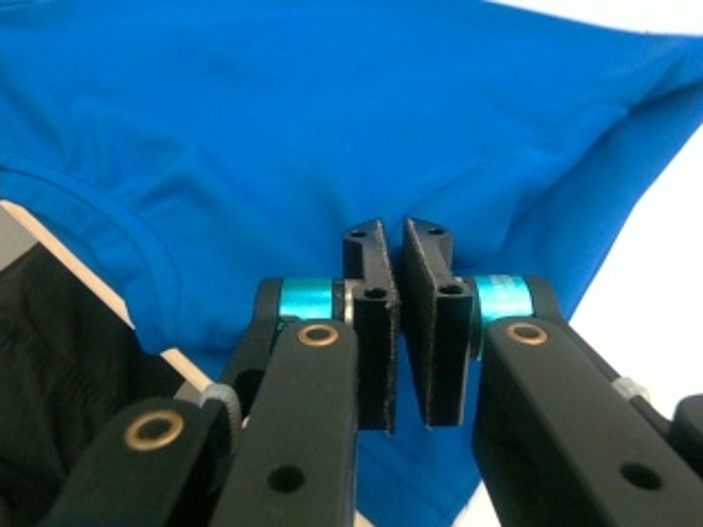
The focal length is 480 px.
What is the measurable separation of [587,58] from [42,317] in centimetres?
39.4

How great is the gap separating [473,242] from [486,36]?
9.3 cm

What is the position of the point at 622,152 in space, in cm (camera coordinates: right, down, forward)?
(10.0, -4.1, 17.6)

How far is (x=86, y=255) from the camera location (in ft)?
0.603

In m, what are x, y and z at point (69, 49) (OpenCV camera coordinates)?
(-0.129, -0.098, 0.215)

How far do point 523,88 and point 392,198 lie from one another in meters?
0.068

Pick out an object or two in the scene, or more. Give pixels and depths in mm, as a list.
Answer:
- fabric [381,167]: 176 mm

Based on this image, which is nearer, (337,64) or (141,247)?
(141,247)

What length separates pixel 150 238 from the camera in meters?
0.177

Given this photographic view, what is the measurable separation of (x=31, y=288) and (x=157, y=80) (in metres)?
0.266

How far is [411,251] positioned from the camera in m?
0.107

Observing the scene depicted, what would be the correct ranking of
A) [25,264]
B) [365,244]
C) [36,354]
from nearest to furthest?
1. [365,244]
2. [36,354]
3. [25,264]

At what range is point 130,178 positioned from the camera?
189mm

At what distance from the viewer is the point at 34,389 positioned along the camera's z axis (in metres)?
0.332

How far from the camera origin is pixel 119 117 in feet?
0.641

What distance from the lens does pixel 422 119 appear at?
182 mm

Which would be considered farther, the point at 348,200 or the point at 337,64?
the point at 337,64

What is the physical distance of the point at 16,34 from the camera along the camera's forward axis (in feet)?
0.742
